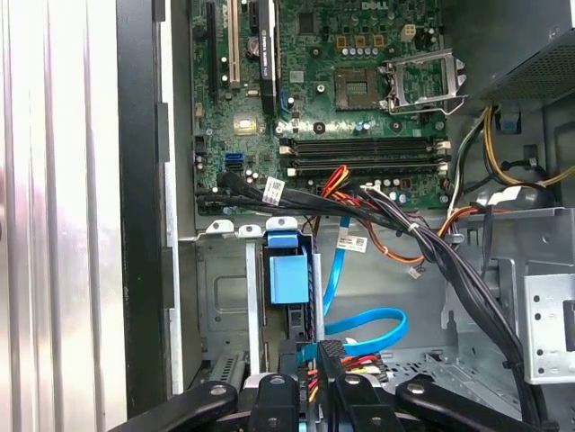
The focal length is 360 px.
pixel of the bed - Not found.
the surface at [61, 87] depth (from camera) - 36 cm.
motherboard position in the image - [359, 100]
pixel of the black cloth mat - Not in view.
